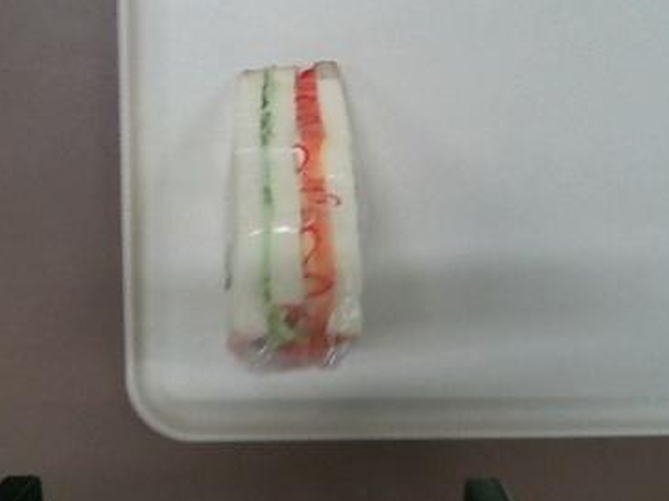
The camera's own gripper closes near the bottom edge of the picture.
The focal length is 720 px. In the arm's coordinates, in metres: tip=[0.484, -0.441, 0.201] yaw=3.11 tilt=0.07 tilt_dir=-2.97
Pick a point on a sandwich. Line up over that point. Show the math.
Sandwich: at (295, 216)
Where the gripper would land: (259, 355)
Error right in the image ≈ 0.015 m
Error up in the image ≈ 0.050 m
Image right, in the arm's axes = (cos(yaw), sin(yaw)) = (cos(3.11), sin(3.11)) = (-1.000, 0.032)
Image up, in the arm's axes = (-sin(yaw), cos(yaw)) = (-0.032, -1.000)
Move = error right × image right + error up × image up = 0.015 × (-1.000, 0.032) + 0.050 × (-0.032, -1.000) = (-0.017, -0.050) m
Target = tip + move = (0.484, -0.441) + (-0.017, -0.050) = (0.467, -0.491) m
Distance to move = √((-0.017)² + (-0.050)²) = 0.053 m
Lined up before the move (within 0.02 m)? 0.053 ≥ 0.02, so no
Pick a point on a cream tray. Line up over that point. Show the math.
Cream tray: at (603, 157)
Where the gripper would land: (259, 355)
Error right in the image ≈ 0.176 m
Error up in the image ≈ 0.071 m
Image right, in the arm's axes = (cos(yaw), sin(yaw)) = (cos(3.11), sin(3.11)) = (-1.000, 0.032)
Image up, in the arm's axes = (-sin(yaw), cos(yaw)) = (-0.032, -1.000)
Move = error right × image right + error up × image up = 0.176 × (-1.000, 0.032) + 0.071 × (-0.032, -1.000) = (-0.178, -0.065) m
Target = tip + move = (0.484, -0.441) + (-0.178, -0.065) = (0.306, -0.506) m
Distance to move = √((-0.178)² + (-0.065)²) = 0.189 m
Lined up before the move (within 0.02 m)? 0.189 ≥ 0.02, so no
